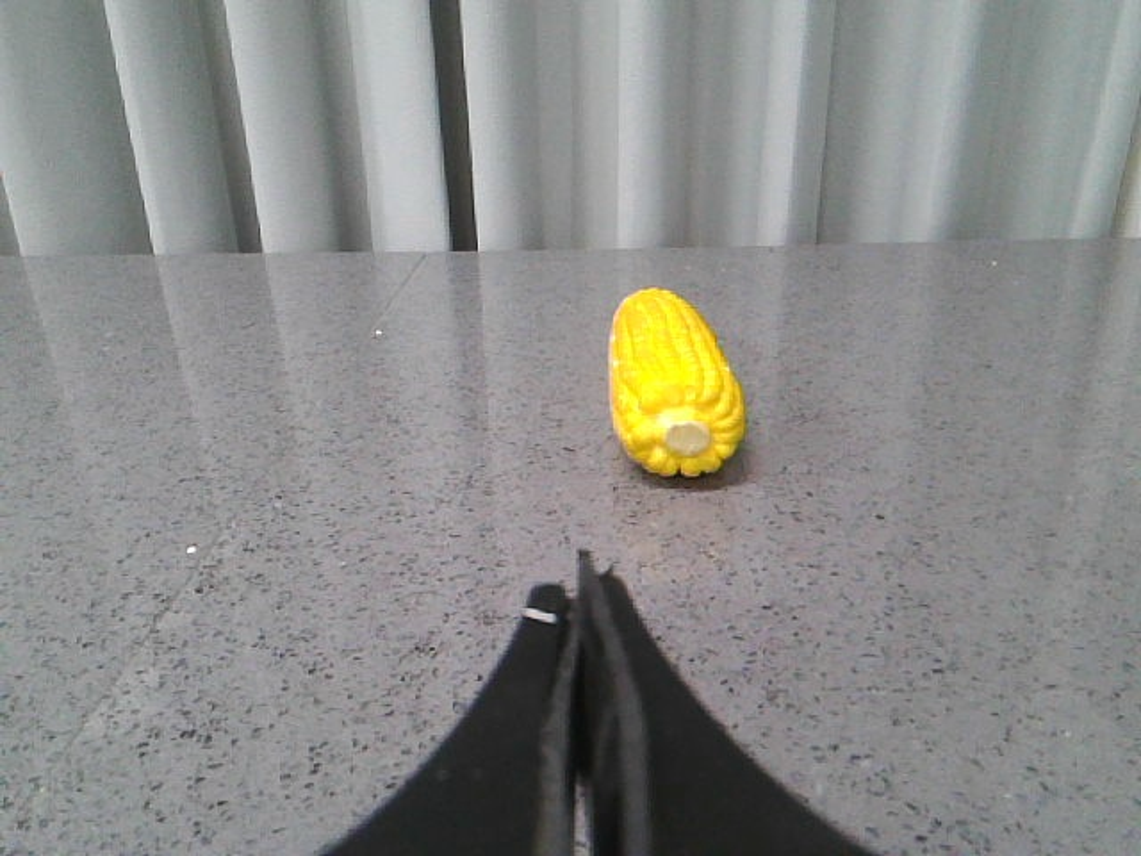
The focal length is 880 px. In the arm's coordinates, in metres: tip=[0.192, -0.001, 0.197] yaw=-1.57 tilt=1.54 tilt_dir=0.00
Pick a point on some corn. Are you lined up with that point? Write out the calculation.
Corn: at (674, 380)
Spot straight below the gripper: below the image
Error right in the image ≈ 0.033 m
Error up in the image ≈ 0.213 m
Image right, in the arm's axes = (cos(yaw), sin(yaw)) = (cos(-1.57), sin(-1.57)) = (0.001, -1.000)
Image up, in the arm's axes = (-sin(yaw), cos(yaw)) = (1.000, 0.001)
Move = error right × image right + error up × image up = 0.033 × (0.001, -1.000) + 0.213 × (1.000, 0.001) = (0.213, -0.033) m
New position = tip + move = (0.192, -0.001) + (0.213, -0.033) = (0.405, -0.034) m
Length of the move = √(0.213² + (-0.033)²) = 0.216 m
Lined up (within 0.02 m)? 0.216 ≥ 0.02, so no
